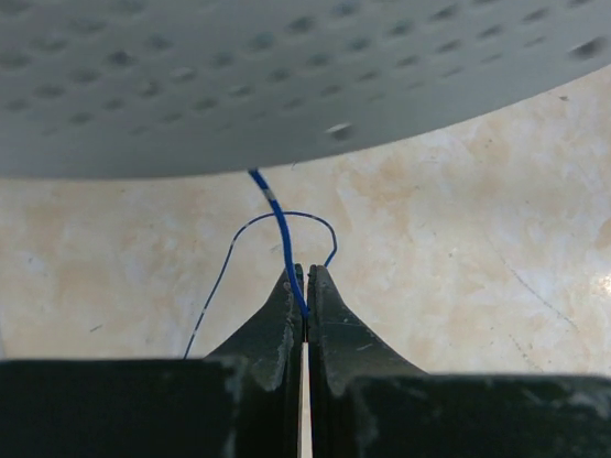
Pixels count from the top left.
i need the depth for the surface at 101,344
27.5 cm
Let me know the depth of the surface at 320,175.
31.7 cm
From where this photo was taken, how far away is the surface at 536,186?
33.8 cm
